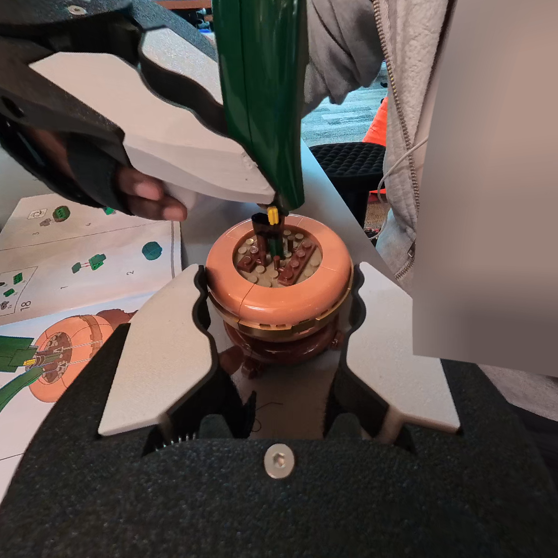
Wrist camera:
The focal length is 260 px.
Question: If I'm looking through this camera, how far away is the spot at pixel (125,114)?
[A] 15.7 cm
[B] 46.0 cm
[C] 26.8 cm
[D] 9.1 cm
Answer: [D] 9.1 cm

Question: Tell me how far into the scene the spot at pixel (252,204) sits, measured from the camera.
[A] 29.1 cm
[B] 52.6 cm
Answer: [A] 29.1 cm

Question: Length of the straight line joining the spot at pixel (52,90) and the spot at pixel (342,330)?
[A] 18.7 cm
[B] 8.8 cm
Answer: [A] 18.7 cm

Question: Which is the more distant of the spot at pixel (348,126) and the spot at pixel (271,330)?
[A] the spot at pixel (348,126)
[B] the spot at pixel (271,330)
Answer: [A] the spot at pixel (348,126)

